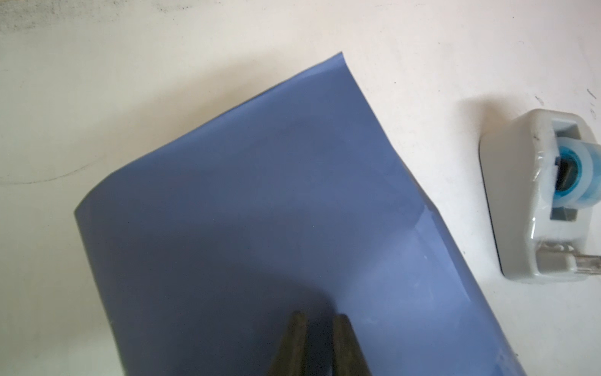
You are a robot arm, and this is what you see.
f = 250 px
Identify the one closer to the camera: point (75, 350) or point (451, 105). Point (75, 350).
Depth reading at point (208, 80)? 20.7 cm.
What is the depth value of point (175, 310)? 10.1 cm.
